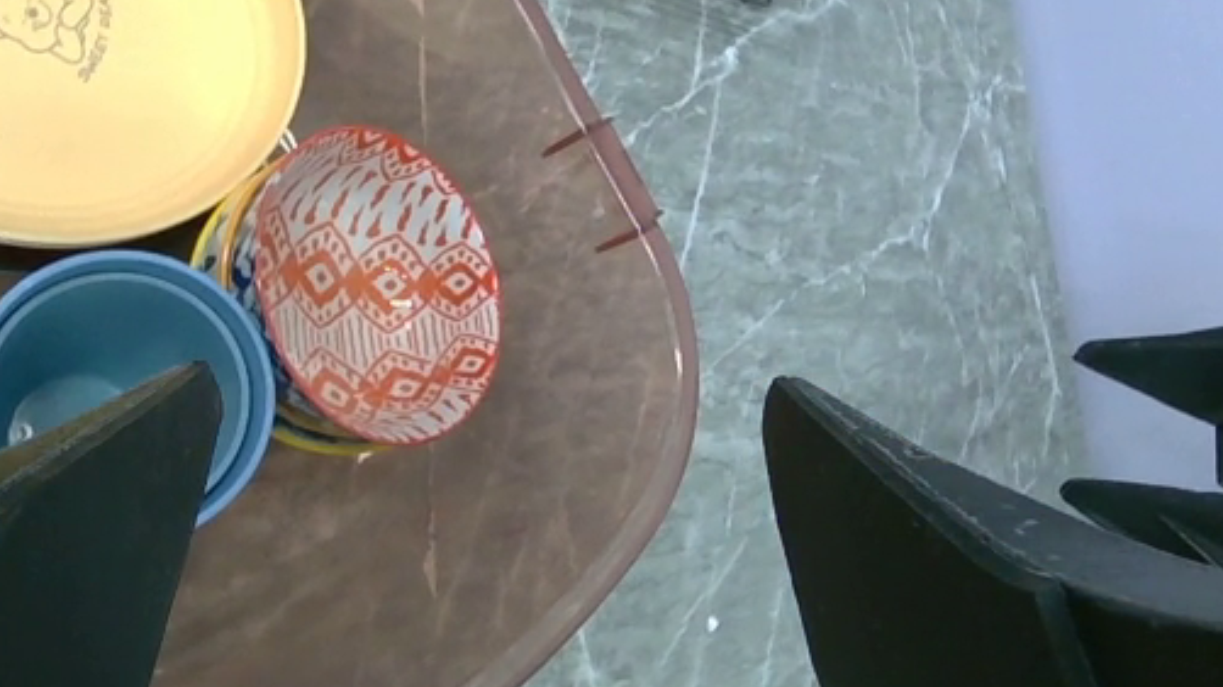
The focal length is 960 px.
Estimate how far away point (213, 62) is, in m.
0.41
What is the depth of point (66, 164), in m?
0.37
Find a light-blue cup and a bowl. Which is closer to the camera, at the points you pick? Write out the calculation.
Light-blue cup: at (93, 325), depth ≈ 32.8 cm
Bowl: at (373, 271), depth ≈ 39.6 cm
Comparison: 32.8 < 39.6
Closer to the camera: light-blue cup
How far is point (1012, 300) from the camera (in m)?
0.77
